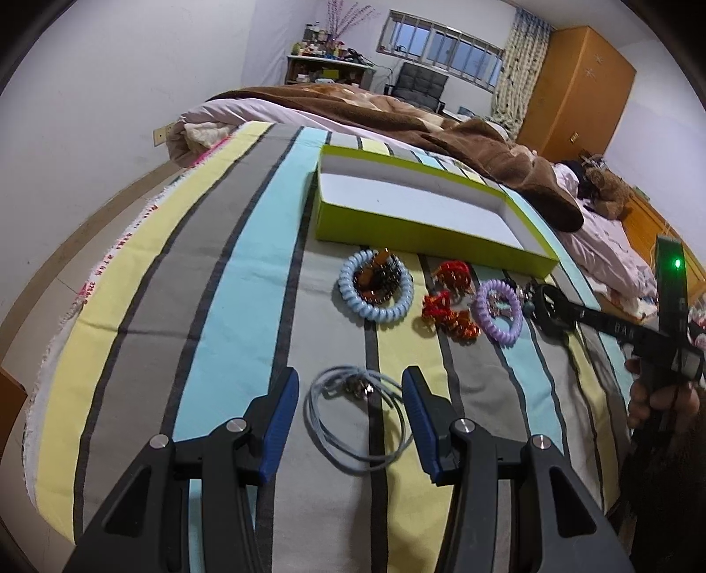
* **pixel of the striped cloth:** [247, 282]
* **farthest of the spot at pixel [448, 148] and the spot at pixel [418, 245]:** the spot at pixel [448, 148]
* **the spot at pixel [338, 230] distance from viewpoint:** 20.1 cm
